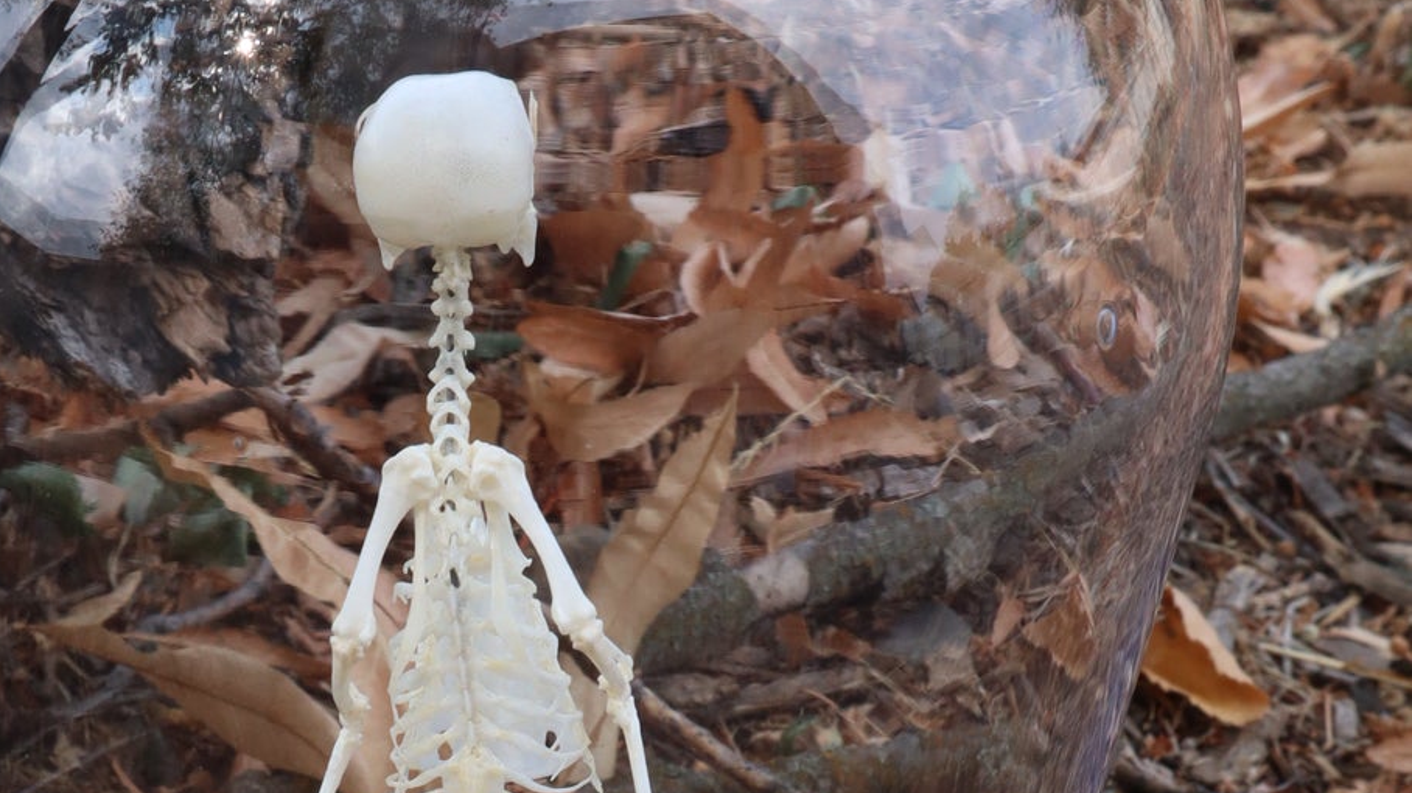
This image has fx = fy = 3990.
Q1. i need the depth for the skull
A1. Seen from the camera, the skull lies at a depth of 42.4 cm.

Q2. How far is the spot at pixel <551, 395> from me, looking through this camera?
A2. The estimated depth of the spot at pixel <551, 395> from the camera is 56.4 cm.

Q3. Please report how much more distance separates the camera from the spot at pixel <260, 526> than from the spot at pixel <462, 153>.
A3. With the spot at pixel <462, 153> set to zero depth, the spot at pixel <260, 526> sits at 16.5 cm.

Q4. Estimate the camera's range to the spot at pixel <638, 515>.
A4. The photo places the spot at pixel <638, 515> at a depth of 57.1 cm.

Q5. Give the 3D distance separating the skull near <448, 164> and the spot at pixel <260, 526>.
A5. The Euclidean distance from the skull near <448, 164> to the spot at pixel <260, 526> measures 16.8 cm.

